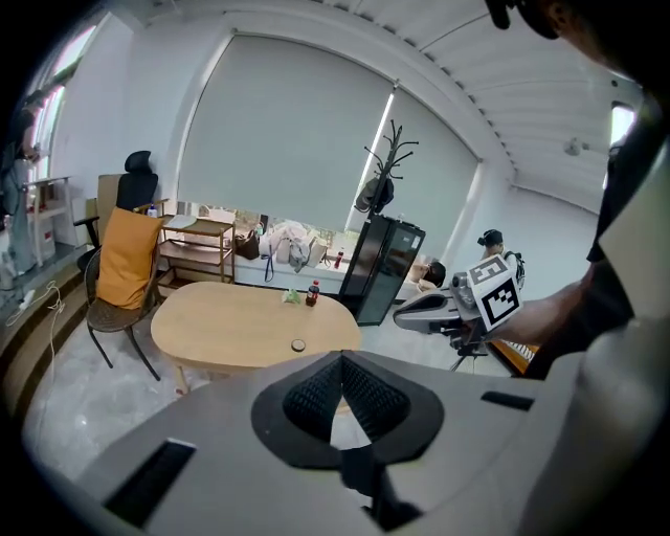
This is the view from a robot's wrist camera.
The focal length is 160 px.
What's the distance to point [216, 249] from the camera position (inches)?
45.7 inches.
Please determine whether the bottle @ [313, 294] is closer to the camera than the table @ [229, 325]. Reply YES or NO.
NO.
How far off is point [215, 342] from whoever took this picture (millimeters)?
483 millimeters.
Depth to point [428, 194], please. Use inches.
66.6 inches.
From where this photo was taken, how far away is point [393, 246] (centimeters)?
120.4 centimeters.
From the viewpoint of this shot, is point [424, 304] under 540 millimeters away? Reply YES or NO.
YES.
